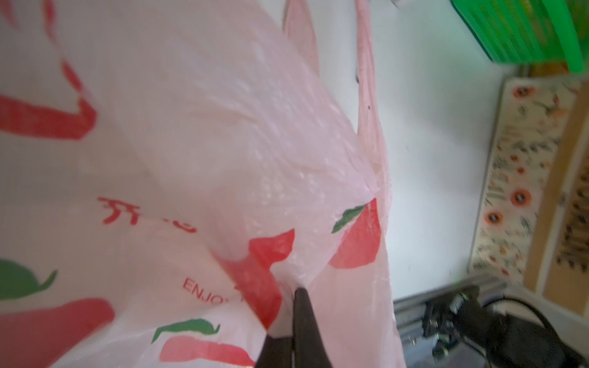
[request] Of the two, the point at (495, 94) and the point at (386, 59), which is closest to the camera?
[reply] Pretty sure it's the point at (386, 59).
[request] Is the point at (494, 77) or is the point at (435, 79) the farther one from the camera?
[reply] Farther: the point at (494, 77)
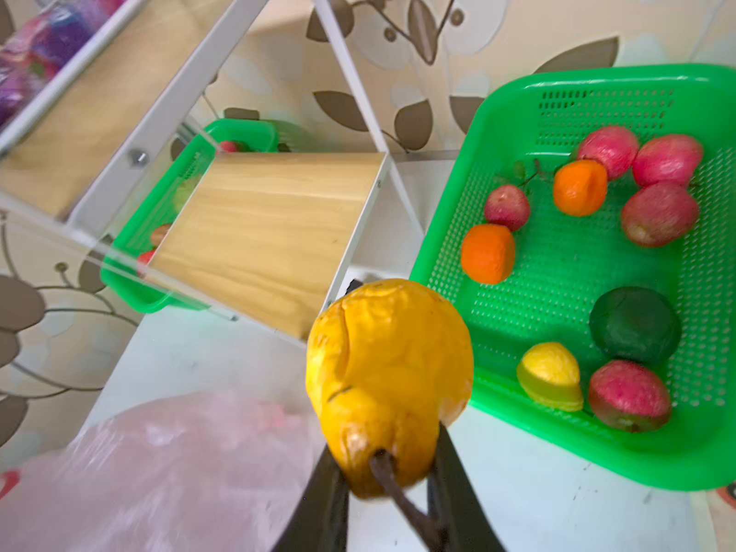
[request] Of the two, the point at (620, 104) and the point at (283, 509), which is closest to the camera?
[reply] Pretty sure it's the point at (283, 509).
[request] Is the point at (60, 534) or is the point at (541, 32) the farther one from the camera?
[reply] Farther: the point at (541, 32)
